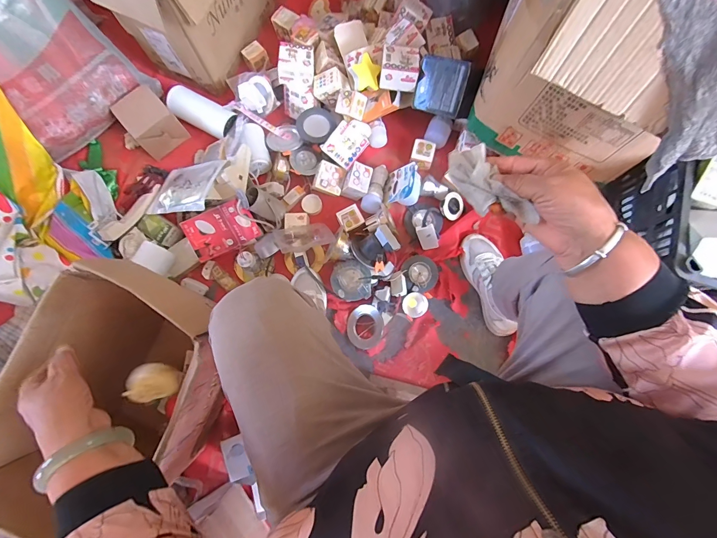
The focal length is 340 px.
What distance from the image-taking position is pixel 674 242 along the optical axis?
1.907ft

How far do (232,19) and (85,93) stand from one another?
39.1 centimetres

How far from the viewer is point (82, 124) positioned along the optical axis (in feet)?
2.714

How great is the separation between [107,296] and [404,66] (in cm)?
75.6

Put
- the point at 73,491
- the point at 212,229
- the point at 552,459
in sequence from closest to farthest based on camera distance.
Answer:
1. the point at 552,459
2. the point at 73,491
3. the point at 212,229

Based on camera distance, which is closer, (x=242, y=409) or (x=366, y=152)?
(x=242, y=409)

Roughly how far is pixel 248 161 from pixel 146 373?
510 mm

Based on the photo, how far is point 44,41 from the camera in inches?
30.44

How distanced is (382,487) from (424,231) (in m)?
0.619

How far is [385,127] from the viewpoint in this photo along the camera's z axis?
2.929 feet

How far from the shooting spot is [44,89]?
774mm

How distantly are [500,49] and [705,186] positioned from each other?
42.6 cm

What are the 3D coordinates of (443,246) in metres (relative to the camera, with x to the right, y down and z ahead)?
(0.212, -0.057, 0.849)

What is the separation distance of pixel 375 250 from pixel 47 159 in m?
0.810

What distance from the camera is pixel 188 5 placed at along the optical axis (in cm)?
69.5

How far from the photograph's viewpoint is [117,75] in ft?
2.710

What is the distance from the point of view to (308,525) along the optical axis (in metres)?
0.214

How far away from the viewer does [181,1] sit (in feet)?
2.235

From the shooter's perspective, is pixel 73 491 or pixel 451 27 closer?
pixel 73 491

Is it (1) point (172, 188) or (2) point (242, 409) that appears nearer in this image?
(2) point (242, 409)

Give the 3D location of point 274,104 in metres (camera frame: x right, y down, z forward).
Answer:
(-0.221, -0.433, 0.901)

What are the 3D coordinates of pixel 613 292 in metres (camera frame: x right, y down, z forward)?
(0.226, 0.021, 0.303)

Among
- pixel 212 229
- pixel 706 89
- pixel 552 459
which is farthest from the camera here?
pixel 212 229
